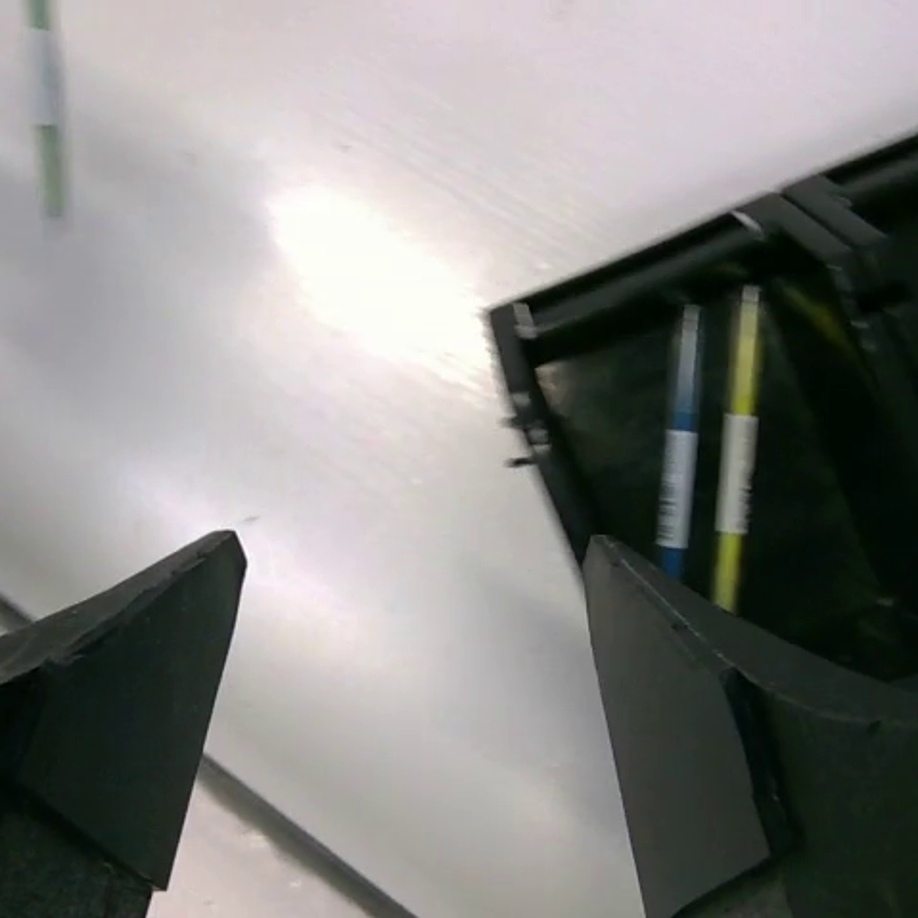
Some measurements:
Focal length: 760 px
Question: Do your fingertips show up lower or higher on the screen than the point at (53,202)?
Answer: The fingertips are lower in the camera image.

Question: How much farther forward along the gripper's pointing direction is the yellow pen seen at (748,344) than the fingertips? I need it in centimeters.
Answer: 15.6 centimeters ahead.

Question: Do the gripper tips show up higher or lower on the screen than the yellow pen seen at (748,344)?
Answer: In the image, the gripper tips appear lower than the yellow pen seen at (748,344).

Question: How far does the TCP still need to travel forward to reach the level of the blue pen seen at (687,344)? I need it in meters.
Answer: 0.158 meters along the approach axis.

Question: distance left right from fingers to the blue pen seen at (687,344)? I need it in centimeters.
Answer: 10.9 centimeters to the right to line up with the blue pen seen at (687,344).

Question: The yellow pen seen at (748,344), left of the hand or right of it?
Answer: Right, no doubt.

